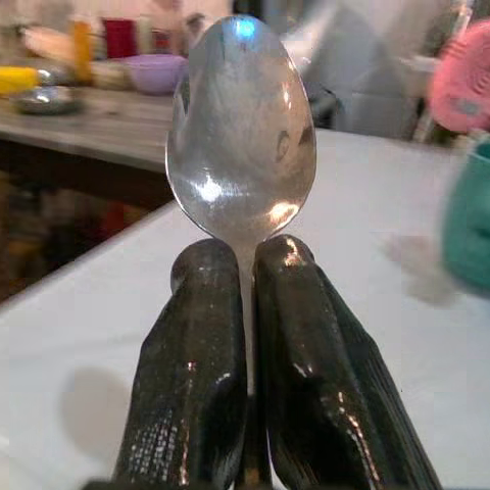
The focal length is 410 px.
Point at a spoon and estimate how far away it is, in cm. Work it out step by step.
Position in the image: (241, 128)
Opposite edges: (172, 192), (297, 213)
Apparent span = √((297 - 172)² + (213 - 192)²) = 127 px
Actual span ≈ 3.6 cm
Distance from the camera = focal length × actual span / apparent span = 410 × 3.6 / 127 = 11.6 cm
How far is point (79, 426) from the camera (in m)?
0.174
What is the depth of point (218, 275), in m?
0.077
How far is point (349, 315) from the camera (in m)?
0.070
